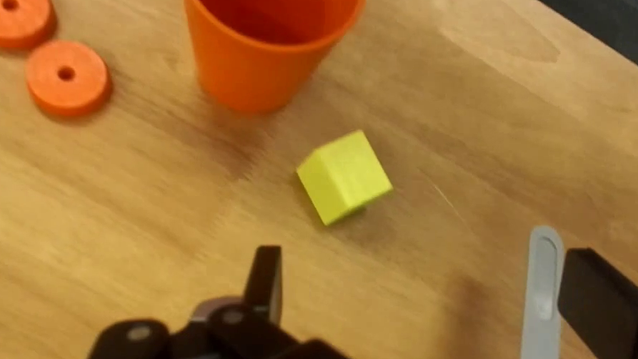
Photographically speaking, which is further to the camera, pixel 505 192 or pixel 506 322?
pixel 505 192

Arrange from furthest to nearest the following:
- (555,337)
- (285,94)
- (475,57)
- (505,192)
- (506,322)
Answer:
(475,57)
(505,192)
(506,322)
(285,94)
(555,337)

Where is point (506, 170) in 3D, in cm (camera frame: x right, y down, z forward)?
(11.6, -0.5, 32.3)

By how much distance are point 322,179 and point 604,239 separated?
193mm

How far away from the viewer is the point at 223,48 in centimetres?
21.5

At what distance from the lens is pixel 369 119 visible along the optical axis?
0.307m

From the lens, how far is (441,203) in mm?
304

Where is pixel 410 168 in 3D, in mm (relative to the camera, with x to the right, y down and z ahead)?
(53, -6, 306)

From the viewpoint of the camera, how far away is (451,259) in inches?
11.62

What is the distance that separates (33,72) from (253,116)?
107 millimetres

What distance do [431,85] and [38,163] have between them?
0.222m

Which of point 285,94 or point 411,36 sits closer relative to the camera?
point 285,94

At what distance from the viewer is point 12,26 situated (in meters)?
0.256

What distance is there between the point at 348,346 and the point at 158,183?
12.7 centimetres

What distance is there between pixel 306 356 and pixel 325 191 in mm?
176

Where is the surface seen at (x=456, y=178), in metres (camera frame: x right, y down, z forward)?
(0.082, 0.000, 0.312)

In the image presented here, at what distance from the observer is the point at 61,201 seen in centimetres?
24.9

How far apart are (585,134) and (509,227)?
93 millimetres

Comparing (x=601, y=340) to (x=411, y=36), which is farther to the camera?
(x=411, y=36)

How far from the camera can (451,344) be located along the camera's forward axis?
11.02 inches

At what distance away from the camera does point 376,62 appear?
320 mm

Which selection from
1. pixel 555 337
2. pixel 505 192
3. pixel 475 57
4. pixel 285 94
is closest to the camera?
pixel 555 337

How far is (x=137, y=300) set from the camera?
245 millimetres
